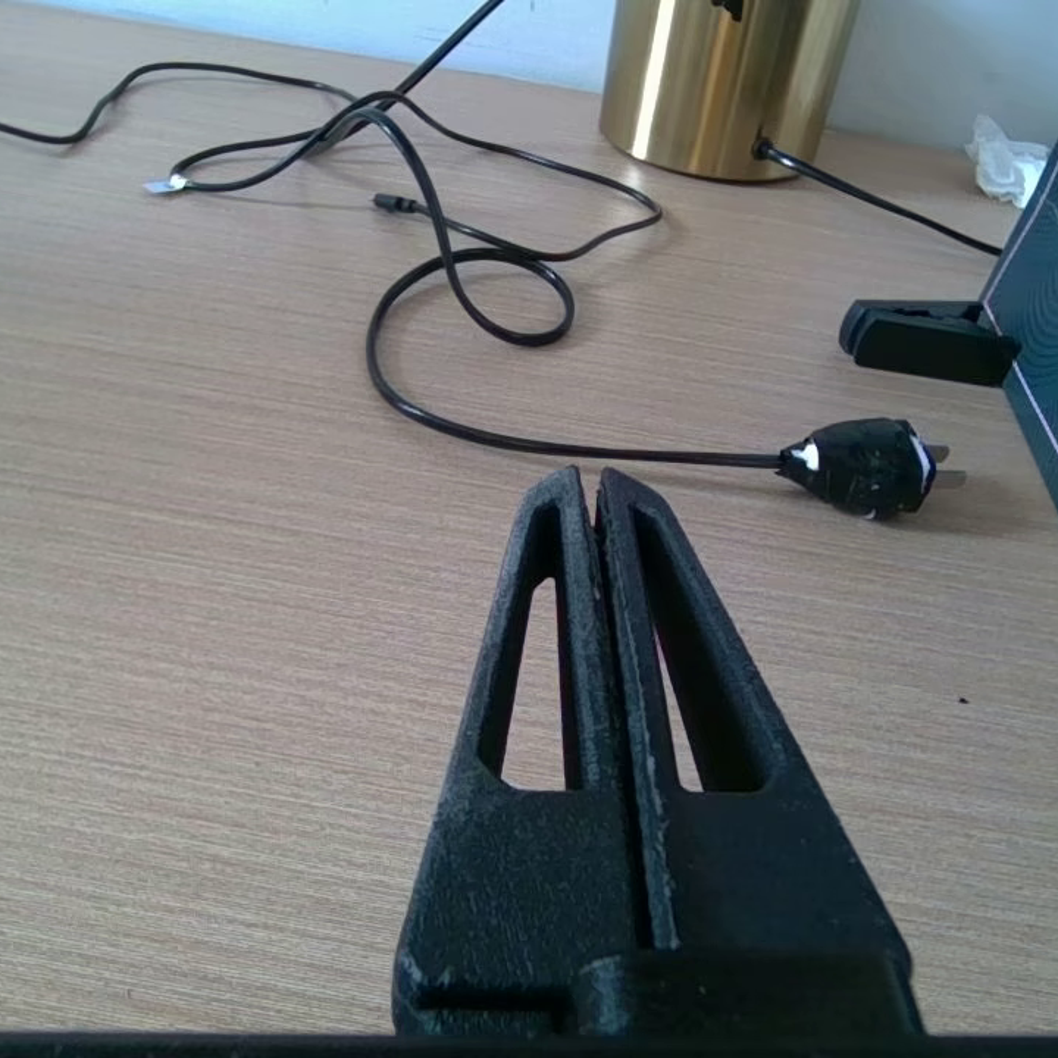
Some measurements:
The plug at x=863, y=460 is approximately 3 cm in width.
